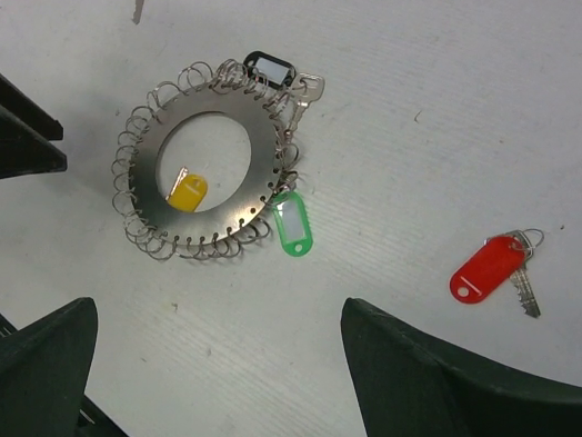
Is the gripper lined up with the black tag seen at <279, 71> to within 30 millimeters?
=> no
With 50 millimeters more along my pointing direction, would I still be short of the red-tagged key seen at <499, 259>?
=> yes
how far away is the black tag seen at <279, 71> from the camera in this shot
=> 342 millimeters
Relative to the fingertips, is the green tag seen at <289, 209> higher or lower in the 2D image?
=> higher
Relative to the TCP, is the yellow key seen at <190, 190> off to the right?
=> no
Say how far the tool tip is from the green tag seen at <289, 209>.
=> 183 millimeters
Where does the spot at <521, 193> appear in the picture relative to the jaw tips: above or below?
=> above
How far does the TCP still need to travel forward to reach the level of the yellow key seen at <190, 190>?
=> 184 millimeters
